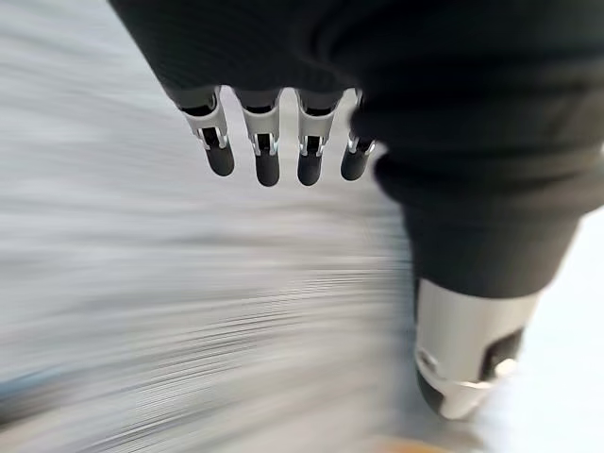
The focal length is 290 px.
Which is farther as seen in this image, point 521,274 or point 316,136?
point 316,136

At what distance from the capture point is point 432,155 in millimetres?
61

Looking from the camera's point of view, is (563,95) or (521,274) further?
(521,274)

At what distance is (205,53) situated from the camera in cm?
6.7

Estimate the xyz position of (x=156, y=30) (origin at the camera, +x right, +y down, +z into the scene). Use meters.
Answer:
(-0.033, -0.046, 0.064)

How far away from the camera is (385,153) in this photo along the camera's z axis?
7.1cm

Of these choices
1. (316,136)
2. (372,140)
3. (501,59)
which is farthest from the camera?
(316,136)

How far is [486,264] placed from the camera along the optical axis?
70 mm

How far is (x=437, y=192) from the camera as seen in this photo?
6.5cm

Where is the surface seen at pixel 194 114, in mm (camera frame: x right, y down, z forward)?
(-47, -53, 123)

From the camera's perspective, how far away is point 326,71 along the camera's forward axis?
6.6 cm

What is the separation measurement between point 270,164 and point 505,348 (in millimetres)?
151

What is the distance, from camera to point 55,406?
0.23m

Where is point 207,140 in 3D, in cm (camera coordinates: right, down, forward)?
(-5.0, -5.1, 14.6)

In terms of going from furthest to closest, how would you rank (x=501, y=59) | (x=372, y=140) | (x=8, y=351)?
(x=8, y=351) → (x=372, y=140) → (x=501, y=59)

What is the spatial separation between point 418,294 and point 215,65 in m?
0.08

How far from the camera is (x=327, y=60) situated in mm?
61

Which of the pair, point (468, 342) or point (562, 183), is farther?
point (468, 342)

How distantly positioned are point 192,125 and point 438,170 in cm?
11.2

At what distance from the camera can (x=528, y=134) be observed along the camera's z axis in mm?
52

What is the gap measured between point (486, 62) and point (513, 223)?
0.104 ft
